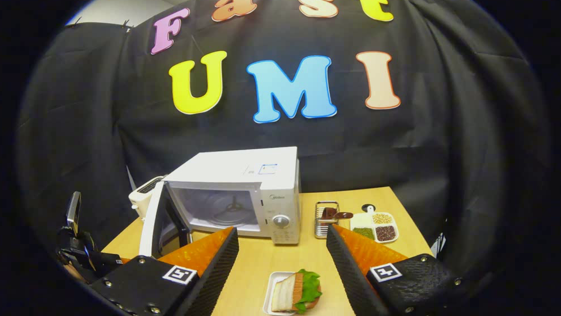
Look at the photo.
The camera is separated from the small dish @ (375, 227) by 47.0cm.
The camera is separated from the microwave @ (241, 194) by 55.7cm.
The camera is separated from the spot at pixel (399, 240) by 39.6cm.
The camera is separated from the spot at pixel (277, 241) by 48.5cm.
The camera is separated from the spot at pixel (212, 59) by 62.4cm.
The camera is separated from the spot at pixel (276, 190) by 40.9cm.
